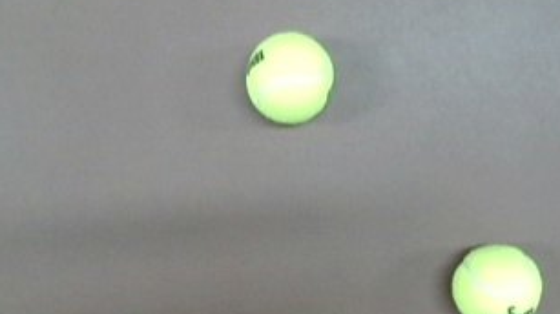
width across the tennis ball @ <290, 66>	64 millimetres
the tennis ball @ <290, 66> observed depth	515 millimetres
